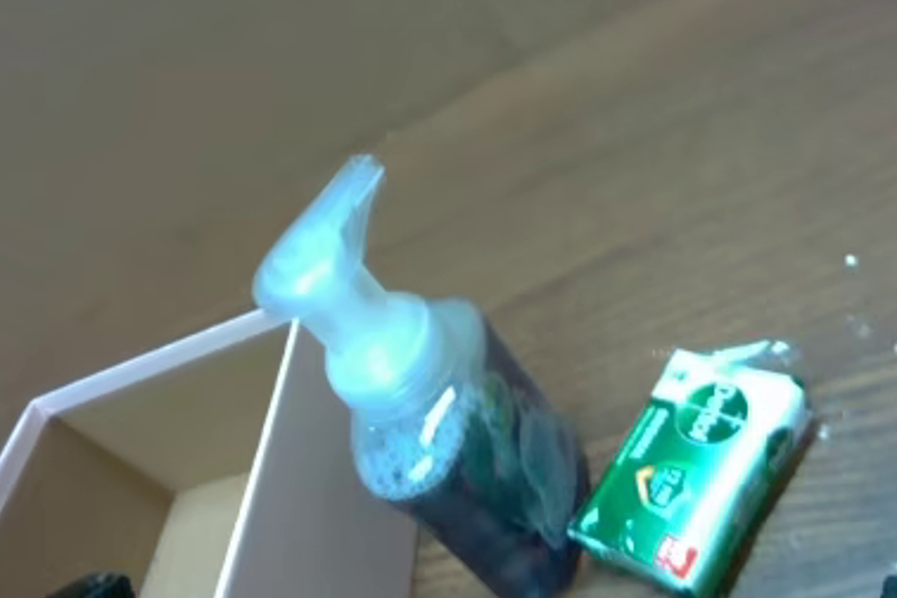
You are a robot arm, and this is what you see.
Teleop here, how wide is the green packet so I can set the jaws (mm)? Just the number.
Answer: 56
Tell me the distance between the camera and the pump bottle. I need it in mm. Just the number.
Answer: 243
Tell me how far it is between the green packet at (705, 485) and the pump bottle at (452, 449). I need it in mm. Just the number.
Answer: 92
